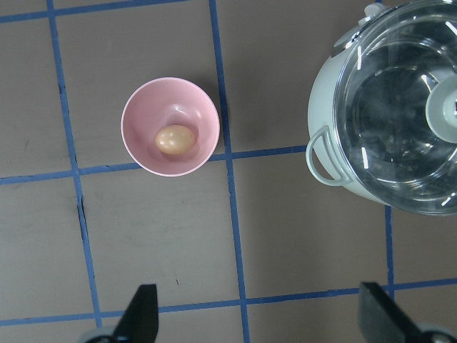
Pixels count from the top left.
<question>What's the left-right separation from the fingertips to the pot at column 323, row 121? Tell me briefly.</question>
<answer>My estimate is 10.0 centimetres right.</answer>
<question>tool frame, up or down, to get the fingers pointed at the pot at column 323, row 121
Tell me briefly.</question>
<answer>Shift up.</answer>
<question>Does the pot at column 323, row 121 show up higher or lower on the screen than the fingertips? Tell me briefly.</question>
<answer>The pot at column 323, row 121 is higher in the frame.</answer>
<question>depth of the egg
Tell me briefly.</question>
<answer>Approximately 47.2 centimetres.</answer>
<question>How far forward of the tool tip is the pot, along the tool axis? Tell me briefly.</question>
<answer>About 25.1 centimetres along the axis.</answer>
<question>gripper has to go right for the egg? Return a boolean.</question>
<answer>False</answer>
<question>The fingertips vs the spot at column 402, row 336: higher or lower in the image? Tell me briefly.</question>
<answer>The fingertips are higher in the image.</answer>
